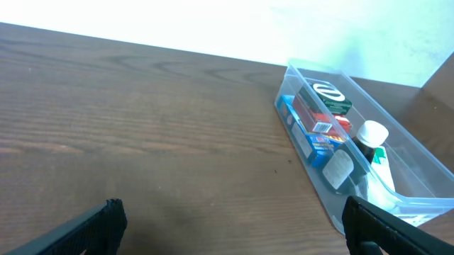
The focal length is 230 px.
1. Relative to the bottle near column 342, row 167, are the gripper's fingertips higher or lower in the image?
Lower
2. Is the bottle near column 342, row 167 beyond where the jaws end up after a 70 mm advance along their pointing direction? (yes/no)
Yes
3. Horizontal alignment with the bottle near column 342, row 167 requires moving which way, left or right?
Right
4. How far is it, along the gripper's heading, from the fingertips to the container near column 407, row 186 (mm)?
188 mm
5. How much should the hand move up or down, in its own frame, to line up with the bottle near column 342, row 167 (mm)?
Down by 109 mm
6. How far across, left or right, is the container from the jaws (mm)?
Right by 259 mm
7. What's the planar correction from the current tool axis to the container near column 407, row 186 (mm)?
Right by 259 mm, down by 149 mm
